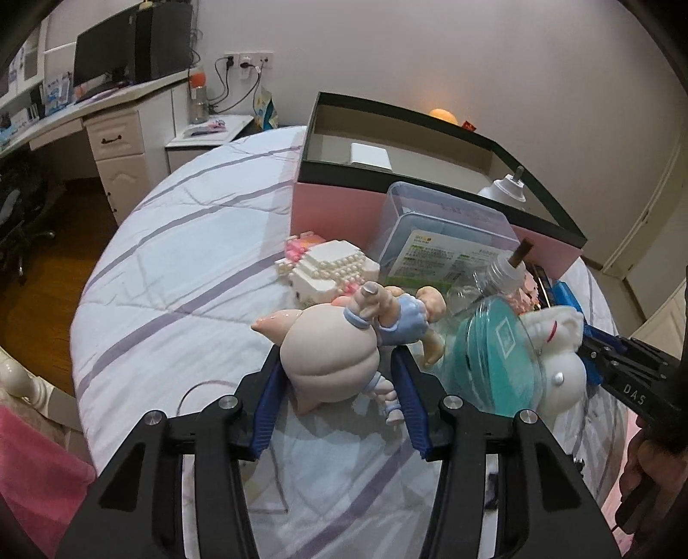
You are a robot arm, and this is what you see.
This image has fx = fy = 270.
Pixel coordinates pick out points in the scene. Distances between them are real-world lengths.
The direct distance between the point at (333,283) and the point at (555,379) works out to 5 in.
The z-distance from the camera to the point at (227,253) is 6 in.
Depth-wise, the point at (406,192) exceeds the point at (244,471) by 2 in.
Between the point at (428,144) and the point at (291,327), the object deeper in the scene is the point at (428,144).
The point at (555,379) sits 4 in from the camera.
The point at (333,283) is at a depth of 5 in.
